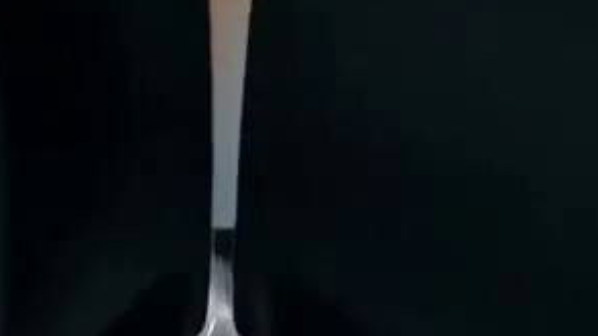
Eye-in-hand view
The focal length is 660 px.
[request] What depth would a depth sensor at the camera report for the spot at pixel 273,304?
[reply] 9.4 cm
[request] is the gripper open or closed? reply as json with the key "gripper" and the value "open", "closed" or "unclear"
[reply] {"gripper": "unclear"}
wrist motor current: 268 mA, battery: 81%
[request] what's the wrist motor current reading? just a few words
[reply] 268 mA
[request] What's the length of the vector from the point at 230,123 to the spot at pixel 7,227?
[reply] 5.1 cm
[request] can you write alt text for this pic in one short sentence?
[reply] a shiny utensil-like handle runs down a very dark scene, with an orange tint at its top.
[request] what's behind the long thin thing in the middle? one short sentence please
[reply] there's a plain, nearly black background behind it.
